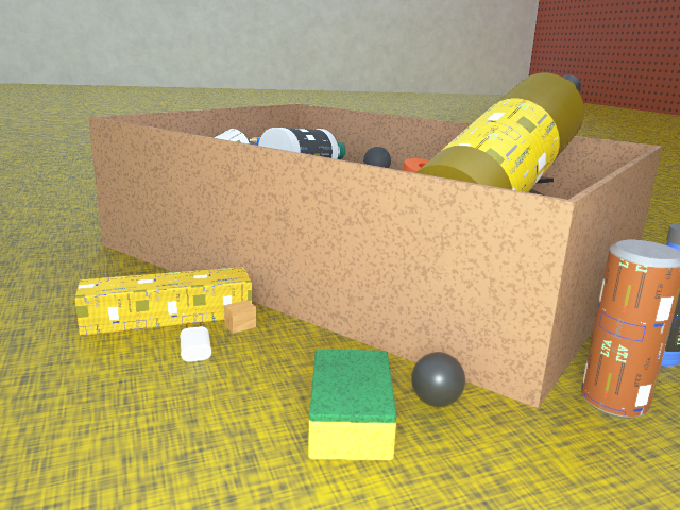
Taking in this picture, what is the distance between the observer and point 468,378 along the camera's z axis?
1.586 ft

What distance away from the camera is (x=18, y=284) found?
652 millimetres

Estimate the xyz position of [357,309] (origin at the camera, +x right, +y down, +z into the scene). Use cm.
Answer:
(1.7, 5.2, 53.9)

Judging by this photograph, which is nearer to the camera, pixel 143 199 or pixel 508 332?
pixel 508 332

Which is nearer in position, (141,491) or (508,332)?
(141,491)

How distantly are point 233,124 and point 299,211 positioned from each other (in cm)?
41.6

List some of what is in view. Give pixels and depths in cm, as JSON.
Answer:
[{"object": "box", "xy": [158, 299], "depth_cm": 55.4}, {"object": "ball", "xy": [377, 157], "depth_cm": 80.1}, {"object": "sponge", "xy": [352, 406], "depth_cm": 38.4}, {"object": "block", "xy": [240, 316], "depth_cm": 55.6}]

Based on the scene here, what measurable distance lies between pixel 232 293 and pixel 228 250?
2.80 inches

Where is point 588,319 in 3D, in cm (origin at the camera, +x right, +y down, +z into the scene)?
(24.2, 6.3, 54.4)

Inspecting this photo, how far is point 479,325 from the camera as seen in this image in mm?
463

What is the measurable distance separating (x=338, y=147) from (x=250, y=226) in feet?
1.16

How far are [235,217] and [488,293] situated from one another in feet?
0.94

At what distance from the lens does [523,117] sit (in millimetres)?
540

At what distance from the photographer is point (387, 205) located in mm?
489

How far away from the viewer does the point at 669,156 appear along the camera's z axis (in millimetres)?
1752

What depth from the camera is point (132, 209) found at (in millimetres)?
721

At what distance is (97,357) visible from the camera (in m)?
0.51

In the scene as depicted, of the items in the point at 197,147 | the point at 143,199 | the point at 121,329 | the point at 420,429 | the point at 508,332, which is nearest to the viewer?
the point at 420,429
